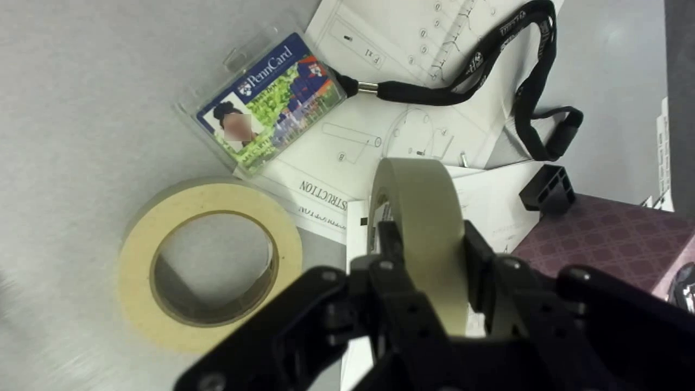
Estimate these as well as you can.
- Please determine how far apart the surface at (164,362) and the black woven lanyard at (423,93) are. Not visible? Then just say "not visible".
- That's roughly 281 mm.
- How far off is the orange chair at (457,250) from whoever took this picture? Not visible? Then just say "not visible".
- not visible
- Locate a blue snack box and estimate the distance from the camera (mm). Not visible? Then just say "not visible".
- not visible
